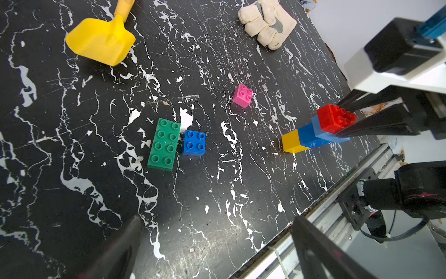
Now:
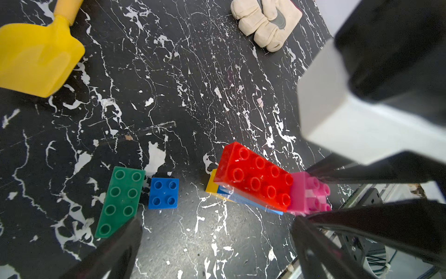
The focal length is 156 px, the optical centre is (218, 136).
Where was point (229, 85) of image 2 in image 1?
[239, 72]
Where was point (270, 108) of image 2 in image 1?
[273, 93]
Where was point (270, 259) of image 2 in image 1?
[279, 210]
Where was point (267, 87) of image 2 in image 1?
[270, 77]
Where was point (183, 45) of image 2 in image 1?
[202, 40]
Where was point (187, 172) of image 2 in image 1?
[209, 133]
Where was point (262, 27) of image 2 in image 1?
[264, 30]
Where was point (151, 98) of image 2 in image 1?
[180, 77]
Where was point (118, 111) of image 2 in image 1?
[157, 84]
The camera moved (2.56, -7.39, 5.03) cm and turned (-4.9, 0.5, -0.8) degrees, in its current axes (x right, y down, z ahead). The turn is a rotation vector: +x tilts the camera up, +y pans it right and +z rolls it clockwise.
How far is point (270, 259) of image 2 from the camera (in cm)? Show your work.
Same point in image 1: (279, 210)
Lens distortion: small, but non-square pixels can throw off triangulation
Estimated depth ≈ 23.8 cm
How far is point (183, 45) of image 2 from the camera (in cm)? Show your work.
Same point in image 1: (202, 40)
Lens distortion: small, but non-square pixels can throw off triangulation
Estimated depth ≈ 25.9 cm
